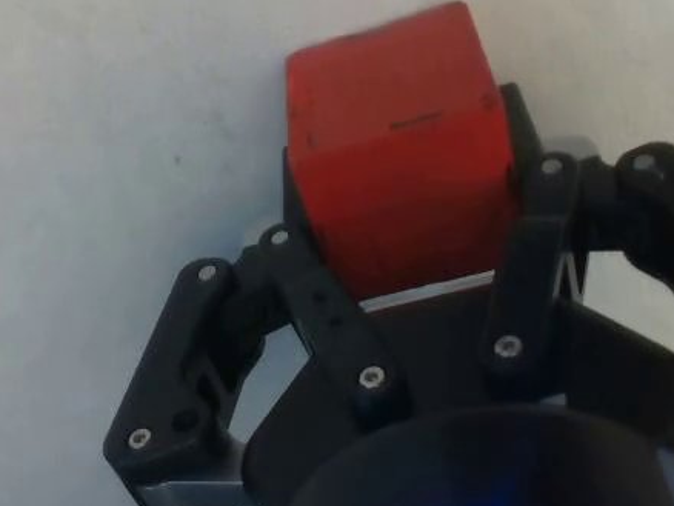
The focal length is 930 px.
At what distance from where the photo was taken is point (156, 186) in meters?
0.275

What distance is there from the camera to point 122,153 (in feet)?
0.874

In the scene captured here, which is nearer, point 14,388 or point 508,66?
point 508,66

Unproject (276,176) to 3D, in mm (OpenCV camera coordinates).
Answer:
(-18, -23, 275)

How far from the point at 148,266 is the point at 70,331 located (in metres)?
0.039

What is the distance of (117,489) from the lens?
363 millimetres

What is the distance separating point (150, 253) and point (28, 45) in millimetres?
75

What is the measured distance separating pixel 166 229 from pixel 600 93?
0.132m

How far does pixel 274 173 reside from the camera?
275mm

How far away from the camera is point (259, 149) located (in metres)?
0.269

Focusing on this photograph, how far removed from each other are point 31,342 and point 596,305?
191 mm

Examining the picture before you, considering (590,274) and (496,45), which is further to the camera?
(590,274)

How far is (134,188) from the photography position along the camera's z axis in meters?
0.274

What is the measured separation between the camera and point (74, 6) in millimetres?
238

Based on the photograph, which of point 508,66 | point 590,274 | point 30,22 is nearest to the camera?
point 30,22

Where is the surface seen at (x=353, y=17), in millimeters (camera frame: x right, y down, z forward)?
(4, -61, 247)

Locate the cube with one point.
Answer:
[402,145]

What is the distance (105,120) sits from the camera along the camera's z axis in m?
0.259
